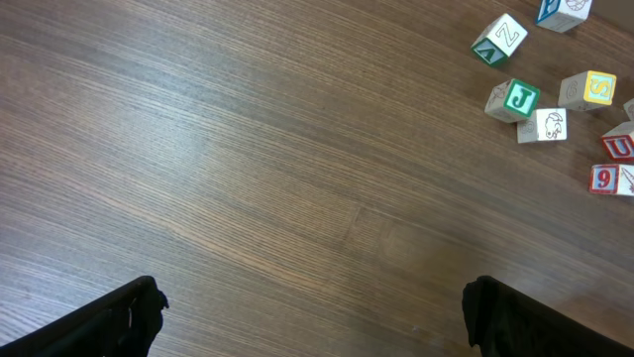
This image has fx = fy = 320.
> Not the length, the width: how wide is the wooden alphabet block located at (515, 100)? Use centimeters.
4.1
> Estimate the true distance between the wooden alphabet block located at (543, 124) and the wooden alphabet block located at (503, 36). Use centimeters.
9.3
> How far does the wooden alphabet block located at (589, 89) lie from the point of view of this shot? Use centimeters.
31.1
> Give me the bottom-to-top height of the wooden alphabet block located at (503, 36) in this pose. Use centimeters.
3.1
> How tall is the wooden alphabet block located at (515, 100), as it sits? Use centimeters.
3.2
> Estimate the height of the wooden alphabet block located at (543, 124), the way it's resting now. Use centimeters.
3.1
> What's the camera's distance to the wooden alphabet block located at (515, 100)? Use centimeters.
30.5
